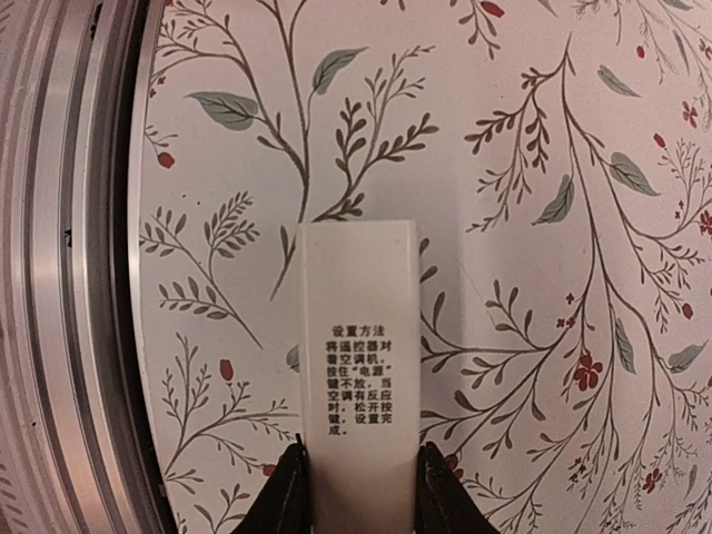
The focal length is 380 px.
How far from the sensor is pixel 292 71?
0.137 metres

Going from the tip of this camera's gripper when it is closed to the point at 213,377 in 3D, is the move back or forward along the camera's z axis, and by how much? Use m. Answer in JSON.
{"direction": "forward", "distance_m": 0.043}

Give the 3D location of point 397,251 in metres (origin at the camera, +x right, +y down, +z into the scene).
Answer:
(0.009, -0.003, 0.086)

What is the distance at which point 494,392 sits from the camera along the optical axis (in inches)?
5.32

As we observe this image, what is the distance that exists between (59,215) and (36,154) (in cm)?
4.0

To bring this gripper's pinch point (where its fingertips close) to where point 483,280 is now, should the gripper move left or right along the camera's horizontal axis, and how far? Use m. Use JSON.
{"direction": "right", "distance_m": 0.045}

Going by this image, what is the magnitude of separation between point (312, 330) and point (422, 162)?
0.265 ft

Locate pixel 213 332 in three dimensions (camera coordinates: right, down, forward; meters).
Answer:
(-0.055, 0.026, 0.136)

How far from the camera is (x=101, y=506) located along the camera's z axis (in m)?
0.136

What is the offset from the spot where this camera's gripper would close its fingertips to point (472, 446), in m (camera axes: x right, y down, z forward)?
(0.044, 0.020, 0.042)

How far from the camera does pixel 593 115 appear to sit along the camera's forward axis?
135 millimetres

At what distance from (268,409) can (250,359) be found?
0.021m

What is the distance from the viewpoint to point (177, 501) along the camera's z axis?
5.36 inches

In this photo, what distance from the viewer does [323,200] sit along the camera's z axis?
13.6 cm

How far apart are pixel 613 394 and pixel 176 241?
19.5 centimetres

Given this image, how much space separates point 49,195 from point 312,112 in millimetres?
132

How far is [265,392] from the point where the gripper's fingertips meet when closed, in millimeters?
56

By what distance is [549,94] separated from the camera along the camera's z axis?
136mm

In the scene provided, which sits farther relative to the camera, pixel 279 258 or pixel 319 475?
pixel 279 258

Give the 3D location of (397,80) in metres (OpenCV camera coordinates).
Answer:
(0.016, -0.072, 0.136)

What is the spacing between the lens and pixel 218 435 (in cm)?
13.6

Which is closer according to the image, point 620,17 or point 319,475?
point 319,475

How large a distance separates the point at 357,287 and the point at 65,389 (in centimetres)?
15.8

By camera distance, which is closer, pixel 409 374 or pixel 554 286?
pixel 409 374

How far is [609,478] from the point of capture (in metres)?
0.134
